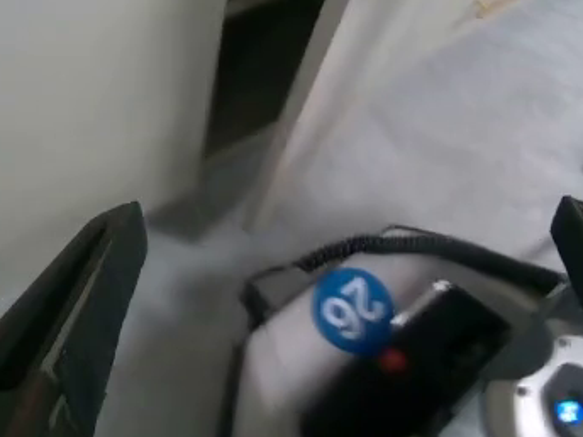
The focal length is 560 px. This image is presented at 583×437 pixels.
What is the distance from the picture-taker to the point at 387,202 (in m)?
0.958

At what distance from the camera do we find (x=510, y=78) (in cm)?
115.6

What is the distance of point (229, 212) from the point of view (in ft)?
2.820

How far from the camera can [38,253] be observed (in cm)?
60.7

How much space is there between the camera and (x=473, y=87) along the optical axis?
43.85 inches

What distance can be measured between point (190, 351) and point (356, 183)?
15.71 inches

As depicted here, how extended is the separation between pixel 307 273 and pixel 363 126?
0.445m

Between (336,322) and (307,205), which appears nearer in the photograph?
(336,322)

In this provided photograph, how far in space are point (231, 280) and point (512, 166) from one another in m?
0.622

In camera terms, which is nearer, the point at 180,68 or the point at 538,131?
the point at 180,68

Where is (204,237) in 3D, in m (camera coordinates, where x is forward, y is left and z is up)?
(0.832, 0.127, -0.030)

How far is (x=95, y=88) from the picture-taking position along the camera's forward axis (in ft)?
1.403

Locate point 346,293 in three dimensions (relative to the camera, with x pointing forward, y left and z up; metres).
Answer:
(0.608, -0.064, -0.084)

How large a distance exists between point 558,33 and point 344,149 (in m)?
0.670

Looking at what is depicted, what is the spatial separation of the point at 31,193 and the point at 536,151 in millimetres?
974

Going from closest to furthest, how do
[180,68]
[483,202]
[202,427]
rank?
[180,68]
[202,427]
[483,202]

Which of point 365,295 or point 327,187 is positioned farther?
point 327,187

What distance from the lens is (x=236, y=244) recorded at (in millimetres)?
846

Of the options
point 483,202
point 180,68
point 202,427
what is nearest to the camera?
point 180,68

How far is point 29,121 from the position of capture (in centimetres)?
40.3

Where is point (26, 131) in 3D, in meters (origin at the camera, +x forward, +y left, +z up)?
(0.410, 0.192, 0.063)

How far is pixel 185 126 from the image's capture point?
60.8 cm

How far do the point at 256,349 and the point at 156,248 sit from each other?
11.98 inches
